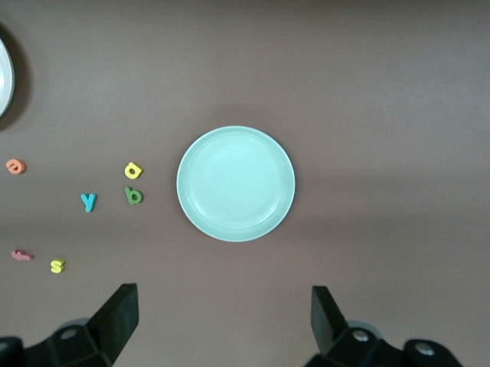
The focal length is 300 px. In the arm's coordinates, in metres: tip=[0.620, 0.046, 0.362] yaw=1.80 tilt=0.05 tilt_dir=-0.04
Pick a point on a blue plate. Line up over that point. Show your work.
Blue plate: at (235, 175)
Where the gripper would land: (241, 185)
Gap right in the picture ≈ -0.010 m
Gap up in the picture ≈ 0.017 m
Picture right, in the arm's axes = (cos(yaw), sin(yaw)) = (cos(1.80), sin(1.80)) = (-0.227, 0.974)
Picture up, in the arm's axes = (-sin(yaw), cos(yaw)) = (-0.974, -0.227)
Move = gap right × picture right + gap up × picture up = -0.010 × (-0.227, 0.974) + 0.017 × (-0.974, -0.227) = (-0.014, -0.014) m
New position = tip + move = (0.620, 0.046) + (-0.014, -0.014) = (0.606, 0.032) m
Length of the move = √((-0.014)² + (-0.014)²) = 0.01980 m
Lined up already (within 0.02 m)? 0.01980 < 0.02, so yes
